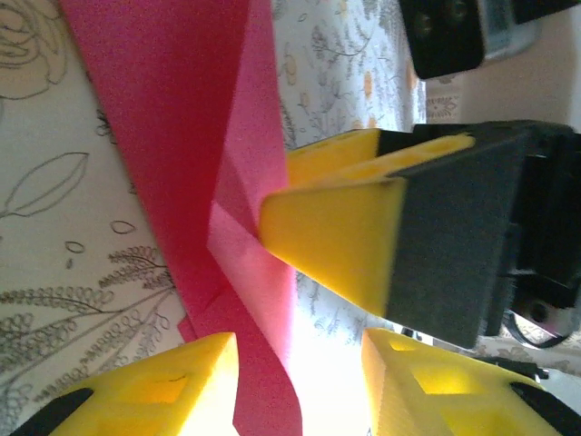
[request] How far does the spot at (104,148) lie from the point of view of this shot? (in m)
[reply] 0.087
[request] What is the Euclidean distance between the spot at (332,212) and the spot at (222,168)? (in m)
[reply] 0.046
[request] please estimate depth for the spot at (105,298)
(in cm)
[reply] 8.9
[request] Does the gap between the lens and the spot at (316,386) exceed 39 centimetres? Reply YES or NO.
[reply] NO.
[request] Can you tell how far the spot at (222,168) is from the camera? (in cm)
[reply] 11.6
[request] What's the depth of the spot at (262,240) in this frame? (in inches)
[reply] 4.0
